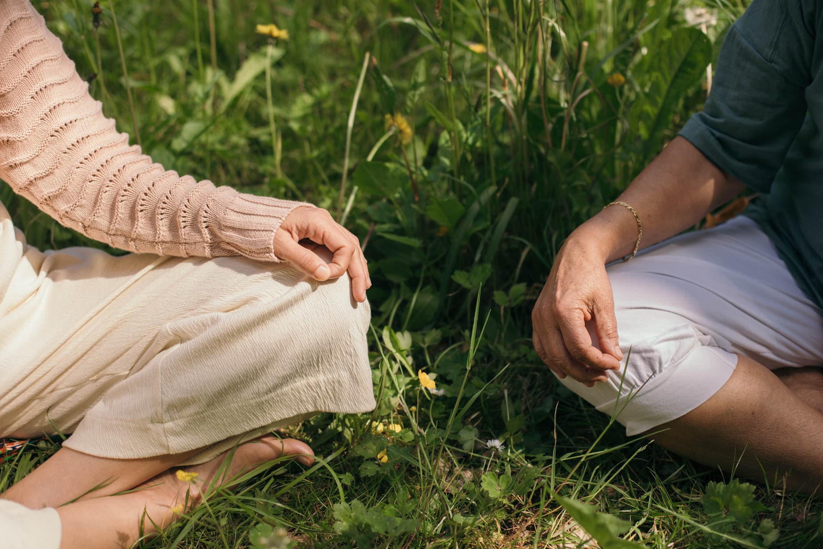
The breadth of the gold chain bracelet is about 0.060 meters.
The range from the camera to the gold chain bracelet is 1.182 meters.
